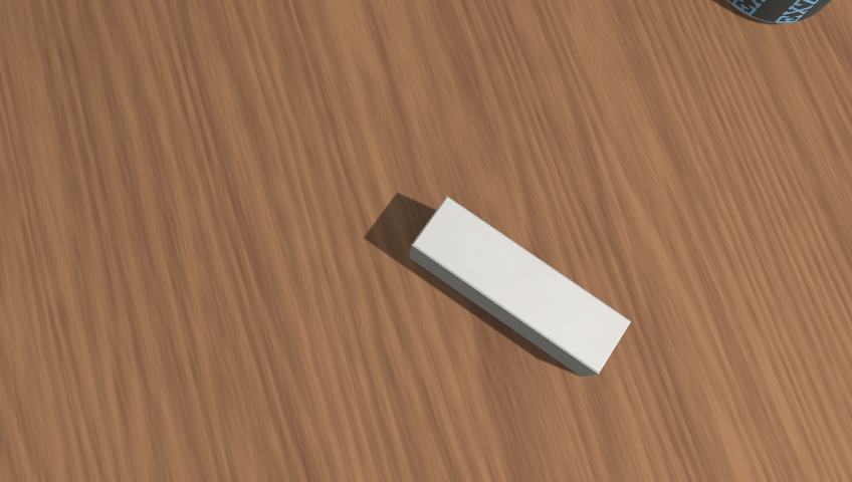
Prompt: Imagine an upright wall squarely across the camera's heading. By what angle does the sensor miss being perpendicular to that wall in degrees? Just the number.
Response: 13

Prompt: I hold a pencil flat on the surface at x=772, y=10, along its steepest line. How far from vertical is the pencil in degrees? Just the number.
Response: 0

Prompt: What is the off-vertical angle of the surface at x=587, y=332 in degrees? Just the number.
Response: 90

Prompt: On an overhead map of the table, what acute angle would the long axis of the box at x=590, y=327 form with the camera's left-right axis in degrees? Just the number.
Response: 35

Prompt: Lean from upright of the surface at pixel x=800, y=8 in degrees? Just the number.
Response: 0

